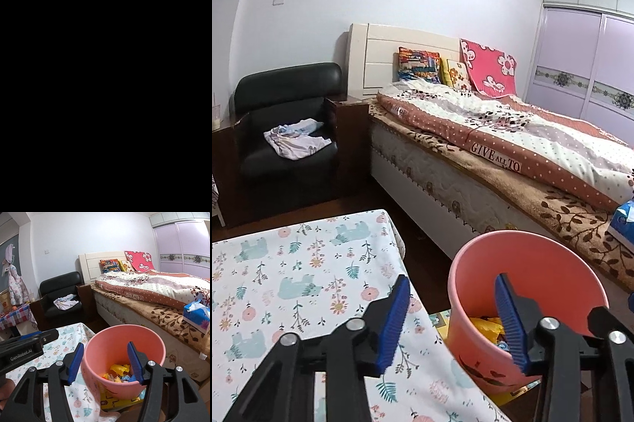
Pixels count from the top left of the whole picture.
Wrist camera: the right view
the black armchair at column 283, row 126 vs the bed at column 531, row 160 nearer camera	the bed
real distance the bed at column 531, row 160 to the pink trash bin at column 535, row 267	31.4cm
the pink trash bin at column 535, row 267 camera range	35.1cm
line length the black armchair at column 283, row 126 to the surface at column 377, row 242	121.9cm
